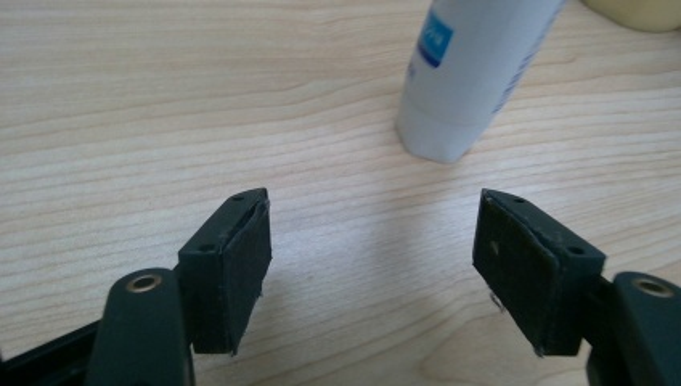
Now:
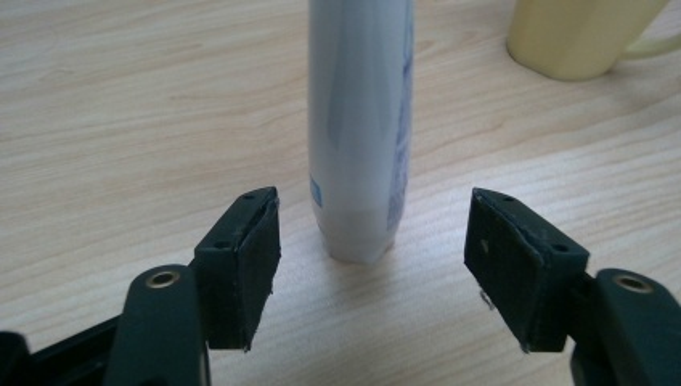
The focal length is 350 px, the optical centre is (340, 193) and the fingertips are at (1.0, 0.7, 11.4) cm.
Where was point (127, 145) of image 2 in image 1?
[175, 19]
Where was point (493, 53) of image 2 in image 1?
out of view
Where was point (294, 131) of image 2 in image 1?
[361, 33]
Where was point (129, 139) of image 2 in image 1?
[177, 14]
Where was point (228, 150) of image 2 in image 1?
[290, 40]
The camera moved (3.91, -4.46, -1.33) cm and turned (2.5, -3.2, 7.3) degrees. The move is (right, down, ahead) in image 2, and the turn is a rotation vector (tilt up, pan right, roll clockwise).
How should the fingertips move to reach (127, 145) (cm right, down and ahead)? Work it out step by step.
In image 1: (175, 19)
Lens distortion: small
Corrected for the turn = (175, 19) rotated by (-2.5, 3.2, -7.3) degrees = (182, 62)
Disparity in y = 62 − 145 = -83 px
Pixels from centre = 62 − 193 = -131 px
Depth = (focal length × move down − pixels from centre × move ahead) / disparity = (350 × (-4.46) − (-131) × (-1.33)) / (-83) = (-1561 − 174.23) / (-83) = -1735.23 / (-83) = 20.9 cm
Right of the camera ≈ -12.9 cm
Down from the camera ≈ -2.9 cm
Offset = (right, down, depth) − fingertips = (-12.9, -2.9, 20.9) − (1.0, 0.7, 11.4) = (-13.9, -3.6, 9.5) cm
Between the fingers? no
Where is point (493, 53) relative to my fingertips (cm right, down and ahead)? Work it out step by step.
In image 1: out of view, so can't triangulate
Estimated depth ≈ 25.0 cm
Right of the camera = (x − centre x) × depth / focal length = (493 − 340) × 25.0 / 350 = 10.9 cm
Down from the camera = (y − centre y) × depth / focal length = (53 − 193) × 25.0 / 350 = -10.0 cm
Offset = (right, down, depth) − fingertips = (10.9, -10.0, 25.0) − (1.0, 0.7, 11.4) = (9.9, -10.7, 13.6) cm
Between the fingers? no
